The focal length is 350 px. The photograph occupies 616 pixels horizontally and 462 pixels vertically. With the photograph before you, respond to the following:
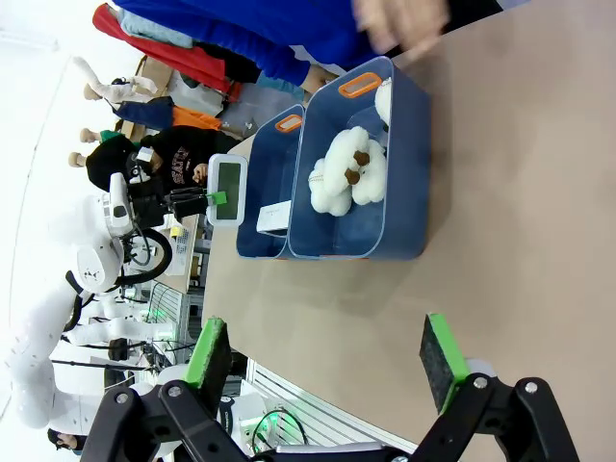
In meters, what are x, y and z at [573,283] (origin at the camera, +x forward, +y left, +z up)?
(0.277, -0.265, -0.046)

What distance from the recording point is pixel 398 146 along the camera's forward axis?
0.407 meters

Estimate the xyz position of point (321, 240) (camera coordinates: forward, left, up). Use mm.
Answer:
(568, -21, -4)

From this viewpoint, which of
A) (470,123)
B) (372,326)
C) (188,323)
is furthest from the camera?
(188,323)

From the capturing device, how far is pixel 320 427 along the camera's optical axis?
762mm

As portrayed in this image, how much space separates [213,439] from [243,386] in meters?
1.129

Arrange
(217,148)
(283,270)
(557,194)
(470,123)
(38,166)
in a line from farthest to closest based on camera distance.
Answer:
(38,166)
(217,148)
(283,270)
(470,123)
(557,194)

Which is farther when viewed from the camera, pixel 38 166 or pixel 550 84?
pixel 38 166

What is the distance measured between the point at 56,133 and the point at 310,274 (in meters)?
5.182

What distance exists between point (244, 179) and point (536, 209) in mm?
496

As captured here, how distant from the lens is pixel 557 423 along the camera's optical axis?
68 mm

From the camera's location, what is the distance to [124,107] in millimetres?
2611

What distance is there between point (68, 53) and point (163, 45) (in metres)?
3.640

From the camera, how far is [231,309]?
35.26 inches

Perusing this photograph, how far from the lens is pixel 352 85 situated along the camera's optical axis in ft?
1.682

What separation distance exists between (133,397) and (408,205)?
1.251 feet

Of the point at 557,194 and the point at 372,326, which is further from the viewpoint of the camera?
the point at 372,326

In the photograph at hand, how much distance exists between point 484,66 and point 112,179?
0.614 m

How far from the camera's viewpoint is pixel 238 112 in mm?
3580

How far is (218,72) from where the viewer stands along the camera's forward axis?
1925 millimetres

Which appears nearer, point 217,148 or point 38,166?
point 217,148

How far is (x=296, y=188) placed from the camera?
54.5 cm

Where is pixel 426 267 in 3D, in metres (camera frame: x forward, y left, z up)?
(0.437, -0.154, -0.039)
